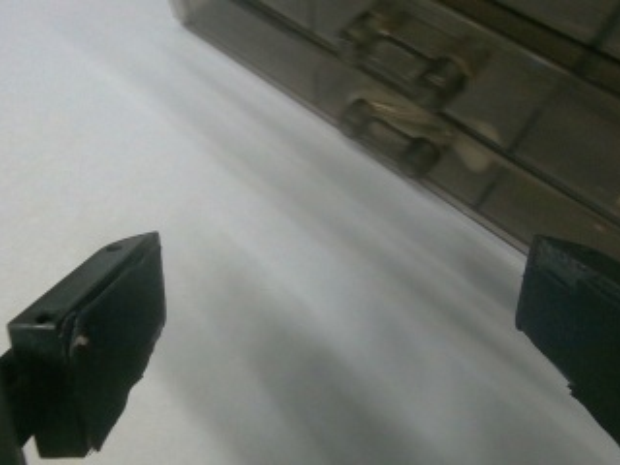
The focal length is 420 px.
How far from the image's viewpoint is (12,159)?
162 millimetres

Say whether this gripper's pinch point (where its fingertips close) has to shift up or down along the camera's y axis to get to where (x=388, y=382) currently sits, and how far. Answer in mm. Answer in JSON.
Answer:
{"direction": "down", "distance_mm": 38}

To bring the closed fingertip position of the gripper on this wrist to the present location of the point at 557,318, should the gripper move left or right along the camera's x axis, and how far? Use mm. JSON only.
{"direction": "right", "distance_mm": 42}

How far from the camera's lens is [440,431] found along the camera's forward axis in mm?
121

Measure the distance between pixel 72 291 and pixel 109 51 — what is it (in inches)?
6.21

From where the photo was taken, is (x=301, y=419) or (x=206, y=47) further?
(x=206, y=47)

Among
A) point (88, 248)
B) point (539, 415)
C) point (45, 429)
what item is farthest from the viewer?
point (88, 248)

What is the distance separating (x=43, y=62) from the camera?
0.599ft

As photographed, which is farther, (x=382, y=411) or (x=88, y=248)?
(x=88, y=248)

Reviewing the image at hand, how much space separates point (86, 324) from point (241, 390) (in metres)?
0.074

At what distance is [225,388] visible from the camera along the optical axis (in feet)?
0.416

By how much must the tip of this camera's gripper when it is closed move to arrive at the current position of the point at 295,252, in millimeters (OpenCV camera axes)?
(-11, 0, 31)

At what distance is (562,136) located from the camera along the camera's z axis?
0.333 feet

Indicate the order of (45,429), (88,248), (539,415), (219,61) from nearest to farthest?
1. (45,429)
2. (539,415)
3. (88,248)
4. (219,61)

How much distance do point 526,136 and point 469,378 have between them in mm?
71

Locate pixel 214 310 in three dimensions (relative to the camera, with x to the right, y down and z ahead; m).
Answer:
(-0.031, 0.026, 0.137)

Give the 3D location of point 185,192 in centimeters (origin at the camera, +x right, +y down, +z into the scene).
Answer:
(-4.6, -1.5, 15.4)

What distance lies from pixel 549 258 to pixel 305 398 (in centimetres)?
7.8

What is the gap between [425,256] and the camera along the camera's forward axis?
5.59 inches

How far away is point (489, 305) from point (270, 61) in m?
0.119

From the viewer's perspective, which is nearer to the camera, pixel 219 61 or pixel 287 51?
pixel 287 51

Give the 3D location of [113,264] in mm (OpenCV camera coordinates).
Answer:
(-35, 6, 74)

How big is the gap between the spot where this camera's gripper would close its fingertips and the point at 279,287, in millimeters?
33

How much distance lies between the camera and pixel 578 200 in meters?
0.112

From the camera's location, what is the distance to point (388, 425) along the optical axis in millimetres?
122

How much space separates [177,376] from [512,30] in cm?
12.8

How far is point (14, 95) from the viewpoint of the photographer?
0.176 m
